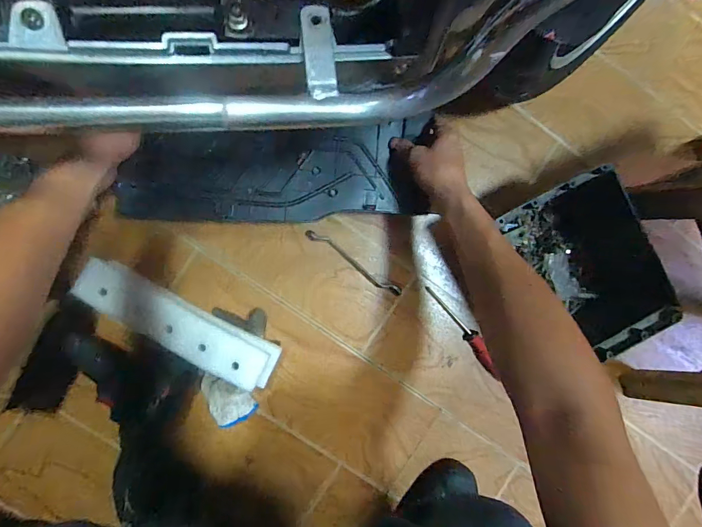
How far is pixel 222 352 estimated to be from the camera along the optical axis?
545mm

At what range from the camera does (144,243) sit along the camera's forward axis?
0.577 meters

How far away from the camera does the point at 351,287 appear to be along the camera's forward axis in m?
0.604

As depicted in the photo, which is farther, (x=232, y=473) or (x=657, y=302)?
(x=232, y=473)

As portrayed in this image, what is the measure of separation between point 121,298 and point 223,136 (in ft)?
0.854

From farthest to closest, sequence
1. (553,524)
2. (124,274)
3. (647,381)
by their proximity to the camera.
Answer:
(647,381)
(124,274)
(553,524)

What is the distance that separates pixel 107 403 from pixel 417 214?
0.510 meters

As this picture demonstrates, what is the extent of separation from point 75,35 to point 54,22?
0.012 meters

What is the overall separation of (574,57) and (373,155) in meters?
0.293

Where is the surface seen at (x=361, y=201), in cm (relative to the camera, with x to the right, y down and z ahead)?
(1.4, -8.5, 54.7)

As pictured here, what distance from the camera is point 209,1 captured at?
0.883 feet

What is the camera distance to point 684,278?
2.079ft

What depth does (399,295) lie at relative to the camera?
0.605 metres

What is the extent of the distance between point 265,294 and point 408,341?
0.756 feet

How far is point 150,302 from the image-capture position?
1.813 feet

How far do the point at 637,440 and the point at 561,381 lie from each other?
52.2 cm

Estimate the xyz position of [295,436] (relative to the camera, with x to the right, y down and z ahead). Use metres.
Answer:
(-0.085, 0.265, 0.614)

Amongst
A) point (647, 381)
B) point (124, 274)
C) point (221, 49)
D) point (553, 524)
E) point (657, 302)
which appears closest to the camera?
point (221, 49)

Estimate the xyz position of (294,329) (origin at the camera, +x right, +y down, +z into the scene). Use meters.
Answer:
(-0.085, 0.098, 0.597)

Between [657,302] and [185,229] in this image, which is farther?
[185,229]

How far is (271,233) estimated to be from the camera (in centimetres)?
59.4

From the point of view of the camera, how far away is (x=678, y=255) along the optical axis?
25.27 inches

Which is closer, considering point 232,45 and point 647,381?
point 232,45
